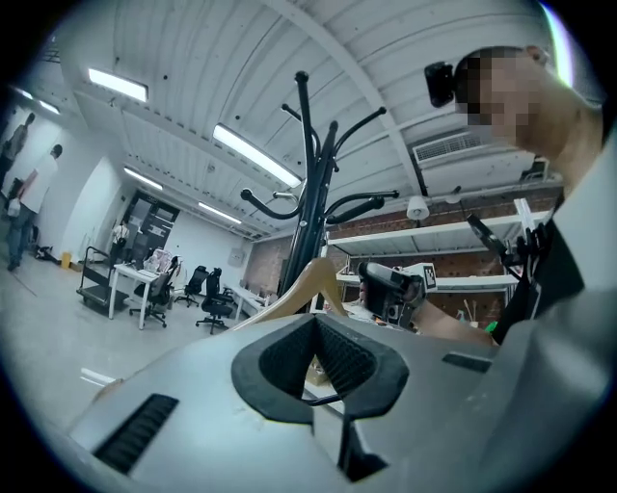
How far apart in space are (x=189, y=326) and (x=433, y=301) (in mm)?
3741

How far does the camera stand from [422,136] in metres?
1.118

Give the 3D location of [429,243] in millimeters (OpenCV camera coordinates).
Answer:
(1201, -17, 1230)

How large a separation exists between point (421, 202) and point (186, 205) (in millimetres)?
5868

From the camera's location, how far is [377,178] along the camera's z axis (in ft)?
6.254

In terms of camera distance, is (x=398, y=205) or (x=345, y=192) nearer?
(x=398, y=205)

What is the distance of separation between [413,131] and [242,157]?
2338 mm

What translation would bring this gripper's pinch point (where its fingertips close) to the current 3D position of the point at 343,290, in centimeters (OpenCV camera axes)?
(48.8, 62.8, 197.5)

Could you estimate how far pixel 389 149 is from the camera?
1.425 meters

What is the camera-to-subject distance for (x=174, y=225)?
3.717 meters

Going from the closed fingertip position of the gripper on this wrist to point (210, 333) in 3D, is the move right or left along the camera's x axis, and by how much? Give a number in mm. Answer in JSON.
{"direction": "left", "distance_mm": 1808}

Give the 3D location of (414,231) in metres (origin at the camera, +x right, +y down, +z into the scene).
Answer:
(0.921, -0.118, 1.133)

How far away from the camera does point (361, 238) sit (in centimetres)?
153.2

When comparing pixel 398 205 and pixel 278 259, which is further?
pixel 278 259

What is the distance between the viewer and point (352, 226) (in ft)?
8.248

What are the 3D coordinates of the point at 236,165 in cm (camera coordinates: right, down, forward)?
(-116.9, -126.8, 199.6)

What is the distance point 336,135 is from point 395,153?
0.745m

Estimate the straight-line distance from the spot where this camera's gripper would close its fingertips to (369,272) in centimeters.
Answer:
18.1

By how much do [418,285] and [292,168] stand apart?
7.429ft

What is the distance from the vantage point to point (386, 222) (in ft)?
6.793

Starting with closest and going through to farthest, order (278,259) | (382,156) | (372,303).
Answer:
(372,303) → (382,156) → (278,259)

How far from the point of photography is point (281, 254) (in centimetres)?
380.2

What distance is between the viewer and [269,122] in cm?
139.1

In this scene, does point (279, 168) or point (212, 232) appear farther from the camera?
point (212, 232)

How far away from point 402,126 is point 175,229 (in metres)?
5.924

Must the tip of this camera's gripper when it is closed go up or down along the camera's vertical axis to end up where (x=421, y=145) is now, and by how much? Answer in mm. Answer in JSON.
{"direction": "up", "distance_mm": 1041}

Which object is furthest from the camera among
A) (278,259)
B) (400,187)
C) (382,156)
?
(278,259)
